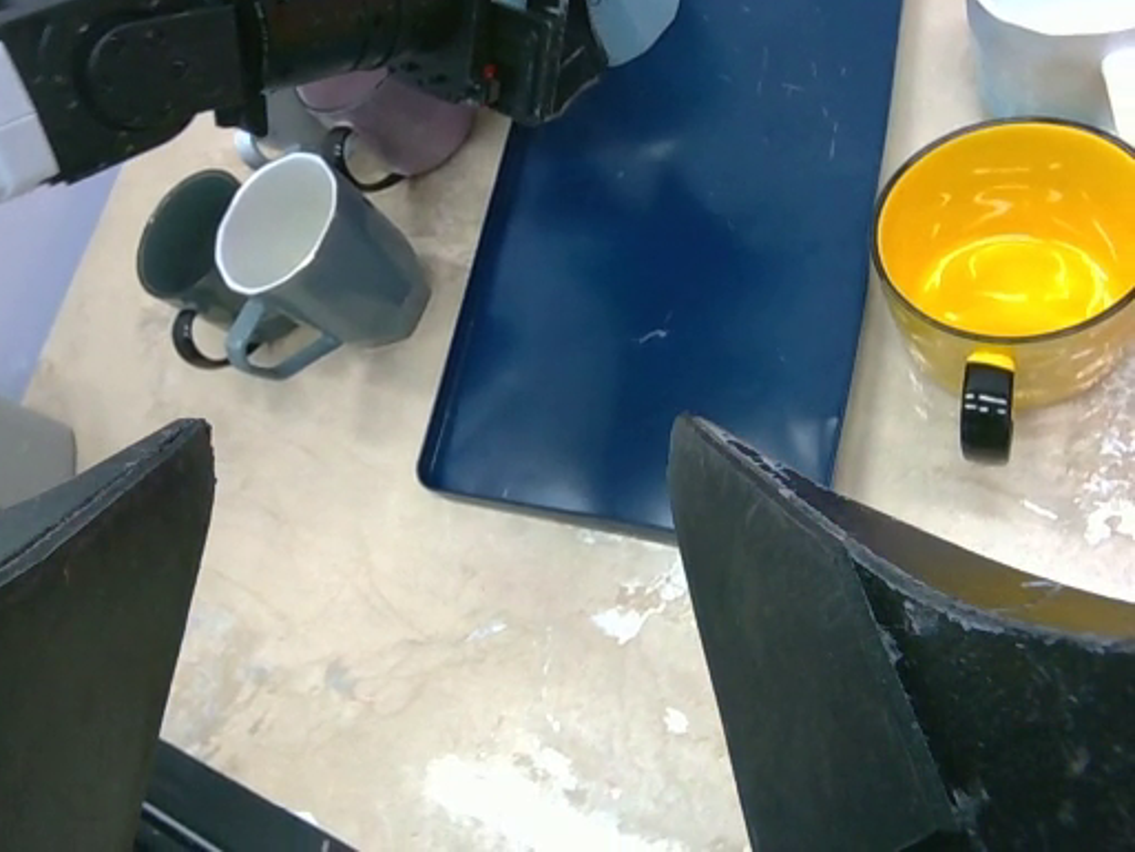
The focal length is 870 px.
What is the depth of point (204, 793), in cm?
48.2
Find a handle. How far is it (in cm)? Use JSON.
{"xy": [990, 377], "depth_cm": 29.2}
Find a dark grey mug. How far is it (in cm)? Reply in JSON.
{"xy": [178, 275], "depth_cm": 56.3}
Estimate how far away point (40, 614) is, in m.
0.087
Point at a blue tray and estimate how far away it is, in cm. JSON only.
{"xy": [671, 266], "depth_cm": 45.7}
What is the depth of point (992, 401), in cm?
28.8
